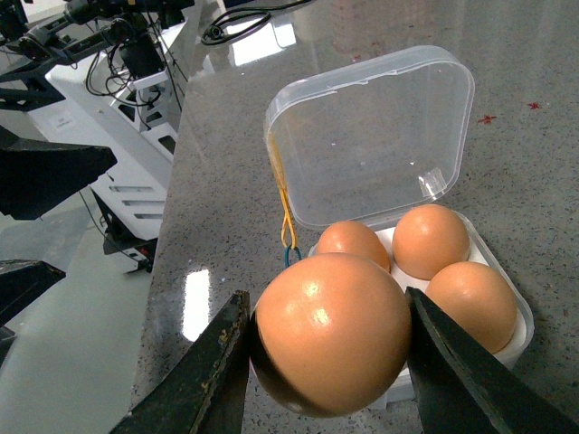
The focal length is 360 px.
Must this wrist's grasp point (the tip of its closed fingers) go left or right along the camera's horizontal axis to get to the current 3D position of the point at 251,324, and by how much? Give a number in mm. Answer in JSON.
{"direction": "left", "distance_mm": 18}

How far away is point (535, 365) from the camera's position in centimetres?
18.3

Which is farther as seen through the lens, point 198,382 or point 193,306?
point 193,306

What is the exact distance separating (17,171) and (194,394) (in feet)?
0.615

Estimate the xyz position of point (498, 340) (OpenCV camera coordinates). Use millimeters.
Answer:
(92, 53, 158)

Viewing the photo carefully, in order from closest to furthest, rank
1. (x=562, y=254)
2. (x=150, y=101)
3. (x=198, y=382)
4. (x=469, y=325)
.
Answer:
1. (x=198, y=382)
2. (x=469, y=325)
3. (x=562, y=254)
4. (x=150, y=101)

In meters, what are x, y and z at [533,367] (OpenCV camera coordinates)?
(0.124, 0.075, 0.183)

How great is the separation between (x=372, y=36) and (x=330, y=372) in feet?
2.083

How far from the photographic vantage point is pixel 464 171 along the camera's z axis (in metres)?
0.304

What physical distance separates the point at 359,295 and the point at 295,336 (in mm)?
17

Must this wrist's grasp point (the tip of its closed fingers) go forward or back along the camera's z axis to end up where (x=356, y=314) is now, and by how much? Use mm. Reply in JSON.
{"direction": "back", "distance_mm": 20}

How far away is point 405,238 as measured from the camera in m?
0.199

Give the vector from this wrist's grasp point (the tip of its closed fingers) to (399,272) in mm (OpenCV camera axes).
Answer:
(56, 7, 109)

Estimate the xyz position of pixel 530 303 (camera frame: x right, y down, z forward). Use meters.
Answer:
(0.140, 0.048, 0.207)

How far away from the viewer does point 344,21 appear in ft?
2.297

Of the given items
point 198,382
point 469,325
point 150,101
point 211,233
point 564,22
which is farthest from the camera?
point 150,101

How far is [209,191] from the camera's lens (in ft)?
1.250

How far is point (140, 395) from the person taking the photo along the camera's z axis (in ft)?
0.752

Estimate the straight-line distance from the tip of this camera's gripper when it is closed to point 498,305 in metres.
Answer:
0.101

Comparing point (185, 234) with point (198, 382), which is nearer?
point (198, 382)

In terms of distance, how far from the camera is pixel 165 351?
249mm

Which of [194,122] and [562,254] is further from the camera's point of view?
[194,122]

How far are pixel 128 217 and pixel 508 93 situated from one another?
1492 mm

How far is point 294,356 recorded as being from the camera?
0.081m

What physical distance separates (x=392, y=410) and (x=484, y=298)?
0.078 meters

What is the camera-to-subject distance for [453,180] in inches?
8.61

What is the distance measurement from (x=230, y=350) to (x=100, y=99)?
138.8 centimetres
